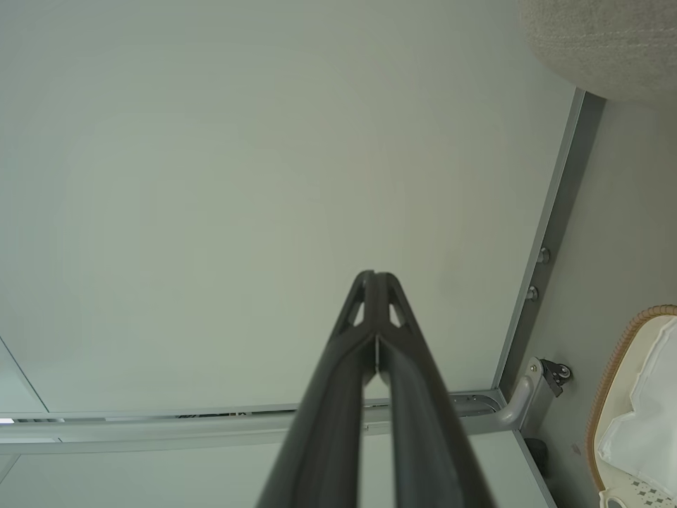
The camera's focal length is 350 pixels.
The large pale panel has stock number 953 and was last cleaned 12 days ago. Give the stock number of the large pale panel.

The large pale panel's stock number is 953.

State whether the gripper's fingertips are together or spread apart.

Together

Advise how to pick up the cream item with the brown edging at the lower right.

Grip it gently by its brown edging and keep it level so that nothing inside spills.

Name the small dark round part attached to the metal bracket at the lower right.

A caster wheel

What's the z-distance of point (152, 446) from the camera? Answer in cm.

80.0 cm

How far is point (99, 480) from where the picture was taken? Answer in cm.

73.4 cm

